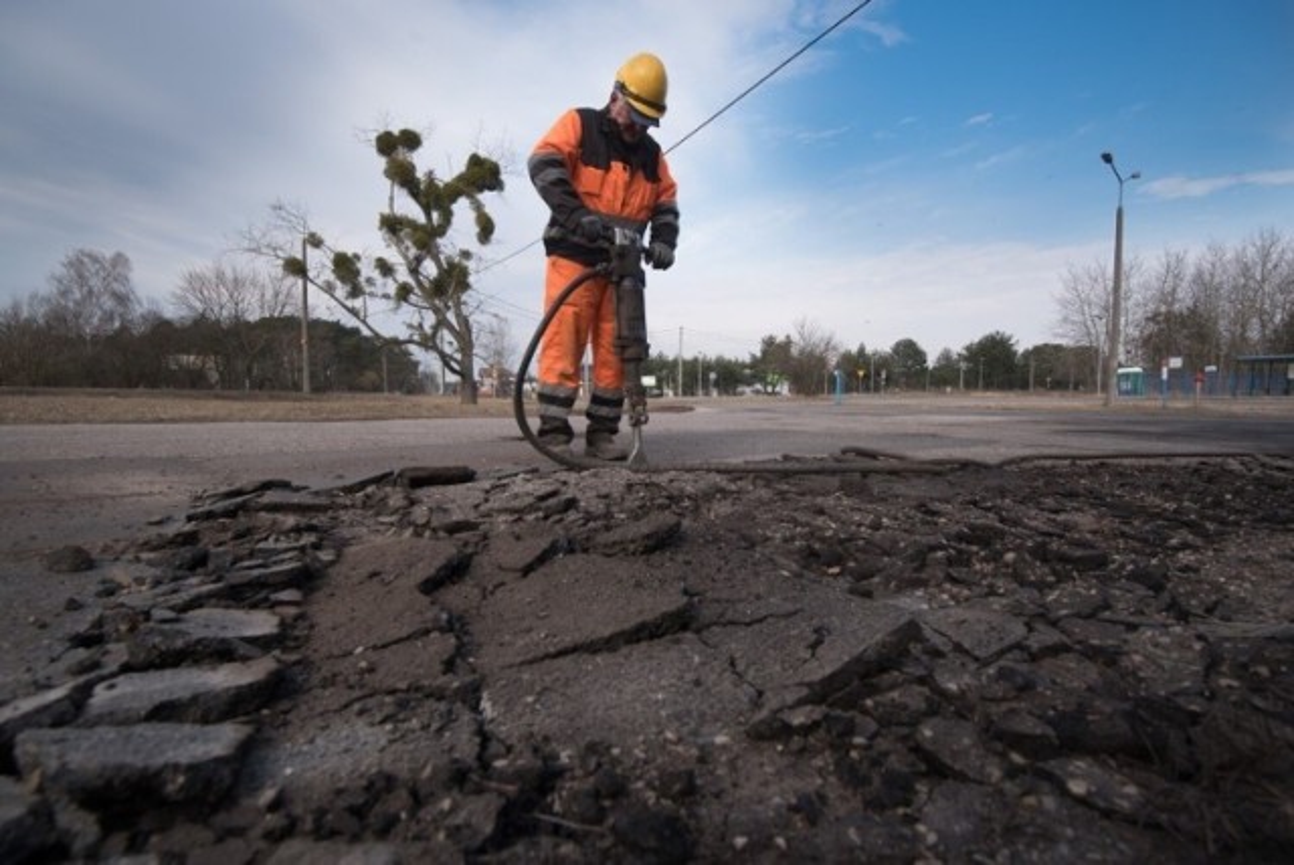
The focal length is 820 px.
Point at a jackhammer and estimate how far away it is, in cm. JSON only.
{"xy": [623, 340], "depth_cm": 337.9}
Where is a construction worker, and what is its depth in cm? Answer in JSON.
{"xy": [575, 239], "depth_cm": 331.1}
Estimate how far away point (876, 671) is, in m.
1.61
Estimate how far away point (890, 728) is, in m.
1.48
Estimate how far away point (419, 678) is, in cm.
156.5
